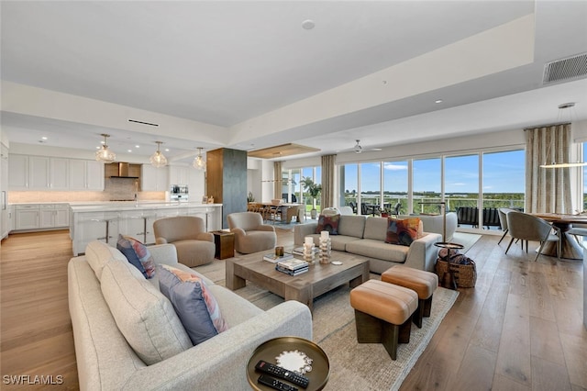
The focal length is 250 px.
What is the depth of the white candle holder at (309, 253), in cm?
301.8
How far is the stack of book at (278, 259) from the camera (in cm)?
314.1
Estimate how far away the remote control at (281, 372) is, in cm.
93.8
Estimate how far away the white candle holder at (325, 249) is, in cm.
307.4
